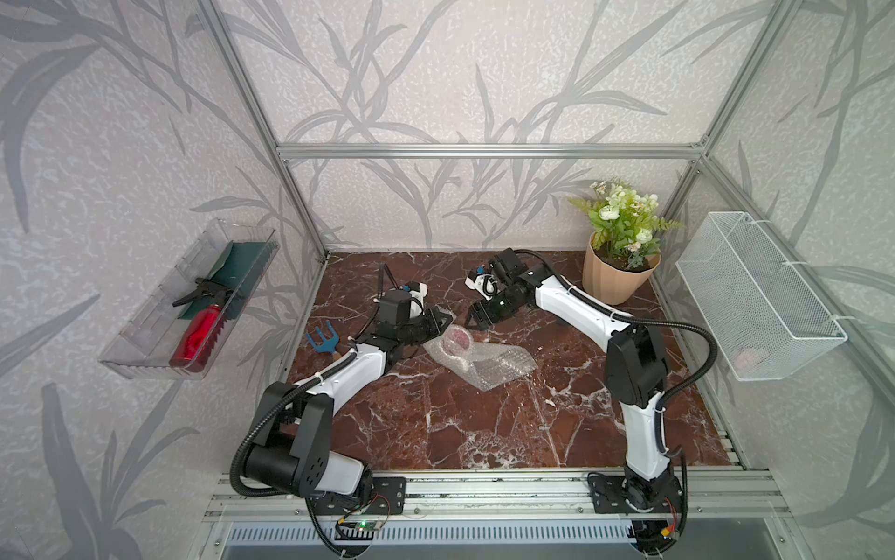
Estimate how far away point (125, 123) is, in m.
0.57
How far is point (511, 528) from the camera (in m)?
0.72
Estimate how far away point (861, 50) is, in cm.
60.2
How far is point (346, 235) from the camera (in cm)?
122.1
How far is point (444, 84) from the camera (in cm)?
85.0
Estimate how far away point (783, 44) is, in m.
0.74
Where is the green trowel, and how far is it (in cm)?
(236, 274), 73.7 cm
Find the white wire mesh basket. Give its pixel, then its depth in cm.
(774, 326), 62.4 cm
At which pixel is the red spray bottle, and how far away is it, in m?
(203, 327), 0.609 m
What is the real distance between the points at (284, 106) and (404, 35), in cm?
36.4
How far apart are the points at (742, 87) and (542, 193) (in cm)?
53.5
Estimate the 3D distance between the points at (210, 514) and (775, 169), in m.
1.46
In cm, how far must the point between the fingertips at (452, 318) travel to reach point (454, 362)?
11.4
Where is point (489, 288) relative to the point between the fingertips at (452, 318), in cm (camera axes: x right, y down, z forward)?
9.2, -8.0, -4.9
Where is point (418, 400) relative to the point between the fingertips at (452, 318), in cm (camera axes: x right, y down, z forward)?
-9.0, 21.2, 1.1
